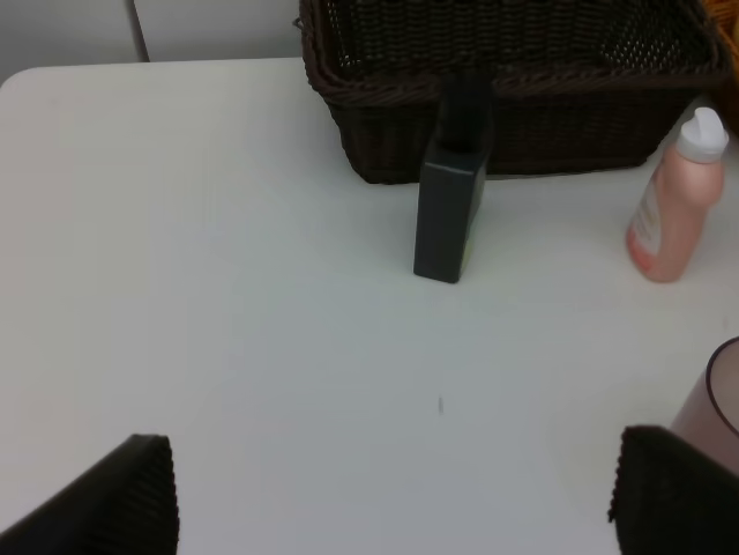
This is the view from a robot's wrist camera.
Input: Looking at this photo, what's the depth of the pump bottle at pixel (x=447, y=219)? Answer in cm.
Output: Somewhere near 43.5 cm.
Input: So how far away from us is the spot at (x=92, y=532) in this picture? Answer in cm.
Output: Roughly 8.6 cm from the viewpoint.
Input: What's the depth to the spot at (x=125, y=306)? Answer in cm.
Output: Estimated at 46.9 cm.
Input: Estimate depth: the spot at (x=226, y=412). Answer in cm.
Output: About 41.9 cm.
Input: What's the range from the camera to the spot at (x=313, y=49)? Answer in cm.
Output: Roughly 50.3 cm from the viewpoint.
Input: Which is the more faraway one, the spot at (x=263, y=98) or the spot at (x=522, y=488)?
Output: The spot at (x=263, y=98) is further.
